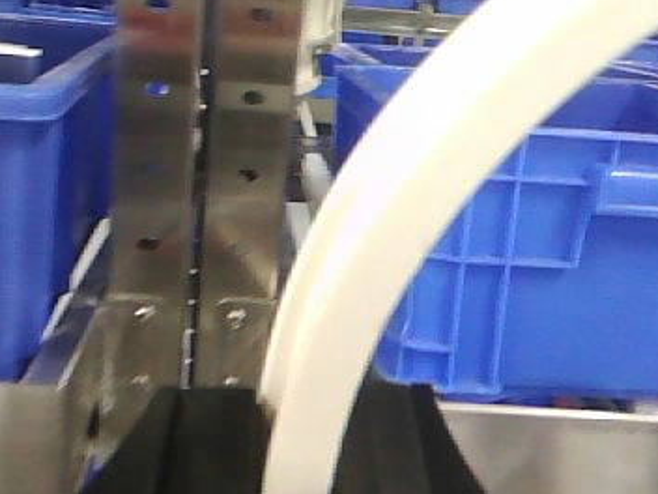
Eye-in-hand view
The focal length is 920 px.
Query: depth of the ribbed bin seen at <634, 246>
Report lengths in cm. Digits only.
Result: 54.3
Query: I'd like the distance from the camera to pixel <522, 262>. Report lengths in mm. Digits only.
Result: 539
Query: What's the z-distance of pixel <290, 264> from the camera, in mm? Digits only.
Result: 573
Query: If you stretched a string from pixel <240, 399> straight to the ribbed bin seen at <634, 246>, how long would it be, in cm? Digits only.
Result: 47.3
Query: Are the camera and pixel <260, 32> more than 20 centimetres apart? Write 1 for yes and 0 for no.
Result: 1
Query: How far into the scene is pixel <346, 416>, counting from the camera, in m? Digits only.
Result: 0.096
